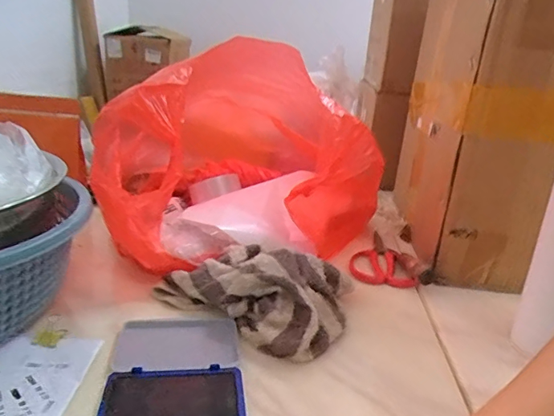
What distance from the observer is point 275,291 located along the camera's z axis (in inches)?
19.42

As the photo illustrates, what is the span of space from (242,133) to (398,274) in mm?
448

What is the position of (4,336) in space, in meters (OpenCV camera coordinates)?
(-0.261, 0.123, 0.443)

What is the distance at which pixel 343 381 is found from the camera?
0.445 meters

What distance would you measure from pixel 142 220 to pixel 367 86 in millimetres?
854

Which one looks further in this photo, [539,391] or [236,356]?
[236,356]

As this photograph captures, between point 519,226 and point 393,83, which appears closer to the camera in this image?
point 519,226

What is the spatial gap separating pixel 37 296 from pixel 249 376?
0.732ft

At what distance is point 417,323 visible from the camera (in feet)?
1.832

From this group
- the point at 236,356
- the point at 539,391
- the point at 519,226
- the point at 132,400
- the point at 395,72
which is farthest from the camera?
the point at 395,72

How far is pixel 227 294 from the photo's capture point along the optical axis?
19.89 inches

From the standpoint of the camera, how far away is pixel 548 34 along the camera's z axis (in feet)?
1.642

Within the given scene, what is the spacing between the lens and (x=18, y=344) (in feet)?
1.488

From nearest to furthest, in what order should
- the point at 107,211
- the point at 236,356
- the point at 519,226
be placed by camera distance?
the point at 236,356 < the point at 107,211 < the point at 519,226

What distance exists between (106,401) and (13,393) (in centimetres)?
8.3

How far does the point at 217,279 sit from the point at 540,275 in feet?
1.140

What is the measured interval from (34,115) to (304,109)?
0.464 m

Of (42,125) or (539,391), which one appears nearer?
(539,391)

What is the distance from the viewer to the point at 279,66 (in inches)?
29.59

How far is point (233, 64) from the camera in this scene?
754 mm

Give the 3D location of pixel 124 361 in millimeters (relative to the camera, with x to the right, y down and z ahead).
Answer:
(-143, 145, 435)

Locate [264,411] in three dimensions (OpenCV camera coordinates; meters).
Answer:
(-0.011, 0.176, 0.400)

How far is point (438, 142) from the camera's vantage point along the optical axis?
648 millimetres
